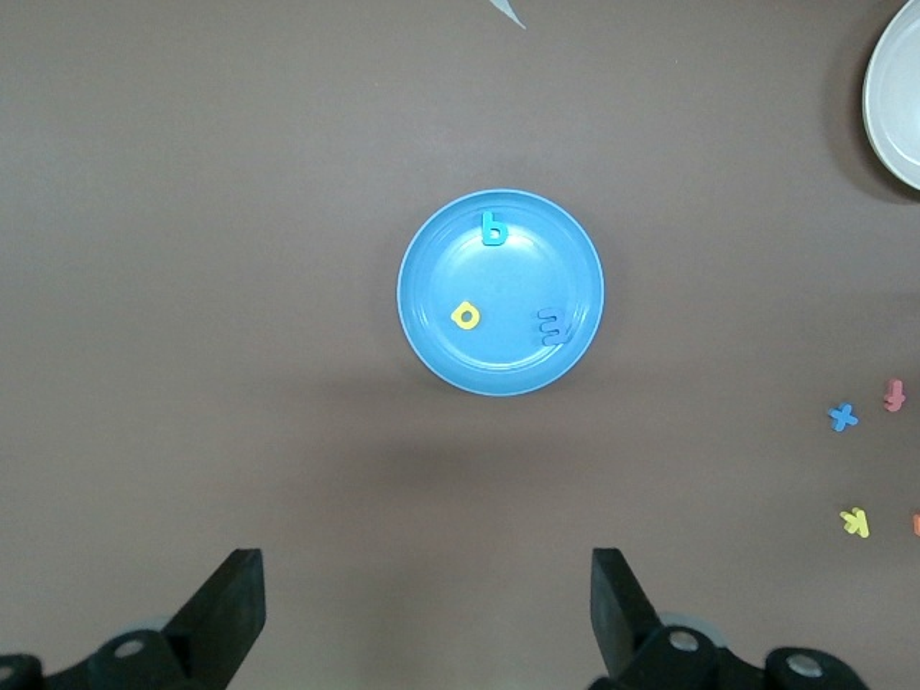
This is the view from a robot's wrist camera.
[request] In this picture, how far from the camera is the blue plate?
[reply] Approximately 54.7 centimeters.
[request] need width of the blue plate
[reply] Close to 19.5 centimeters.
